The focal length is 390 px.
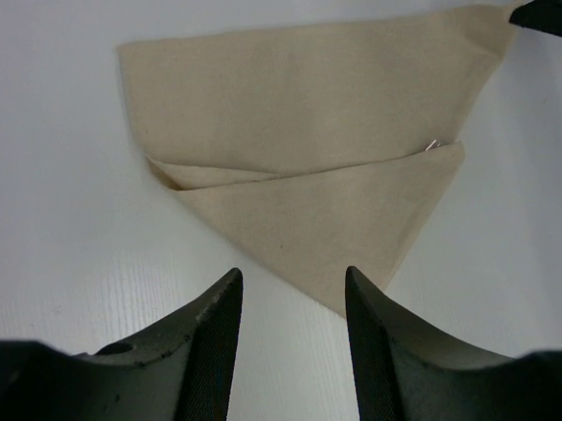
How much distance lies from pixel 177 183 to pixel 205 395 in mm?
309

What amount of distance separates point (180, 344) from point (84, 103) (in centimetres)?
36.2

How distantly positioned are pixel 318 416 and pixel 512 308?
0.26m

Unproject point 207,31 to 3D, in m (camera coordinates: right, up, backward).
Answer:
(-0.075, 0.183, -0.395)

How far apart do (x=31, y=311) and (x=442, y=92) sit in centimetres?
48.3

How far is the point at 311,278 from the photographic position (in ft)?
1.31

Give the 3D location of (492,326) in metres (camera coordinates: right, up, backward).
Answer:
(0.248, -0.136, -0.441)

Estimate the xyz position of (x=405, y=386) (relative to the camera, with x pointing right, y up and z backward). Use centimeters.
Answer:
(2.0, -2.9, -6.2)

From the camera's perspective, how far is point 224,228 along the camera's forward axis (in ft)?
1.26

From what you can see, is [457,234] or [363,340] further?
[457,234]

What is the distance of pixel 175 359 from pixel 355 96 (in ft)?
1.31

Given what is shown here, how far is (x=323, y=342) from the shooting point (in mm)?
400

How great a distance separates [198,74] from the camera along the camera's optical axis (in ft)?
1.28

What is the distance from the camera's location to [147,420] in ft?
0.20

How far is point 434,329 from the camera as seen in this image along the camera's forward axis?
3.34 inches

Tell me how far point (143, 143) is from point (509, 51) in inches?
17.75

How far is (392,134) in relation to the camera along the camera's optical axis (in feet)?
1.41

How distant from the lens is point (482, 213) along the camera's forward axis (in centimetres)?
44.8

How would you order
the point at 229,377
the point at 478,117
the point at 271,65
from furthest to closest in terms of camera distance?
1. the point at 478,117
2. the point at 271,65
3. the point at 229,377

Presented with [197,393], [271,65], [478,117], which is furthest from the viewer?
[478,117]

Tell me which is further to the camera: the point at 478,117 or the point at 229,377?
the point at 478,117

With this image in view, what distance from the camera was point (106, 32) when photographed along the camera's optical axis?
1.231 feet

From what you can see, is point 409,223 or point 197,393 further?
point 409,223
